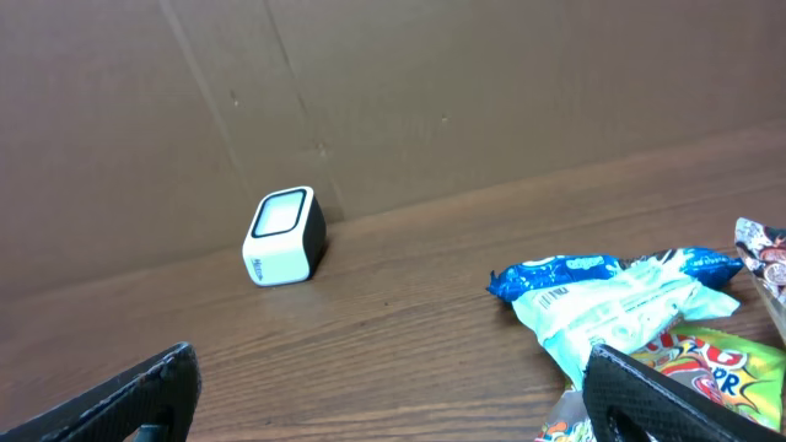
**Question:** Along the approach direction, how far must the gripper still advance to reach the coloured packet at (x=692, y=351)? (Unit: mm)
**Answer:** Roughly 121 mm

**Question:** To center the gripper on the coloured packet at (x=692, y=351), go left or right?
**Answer:** Right

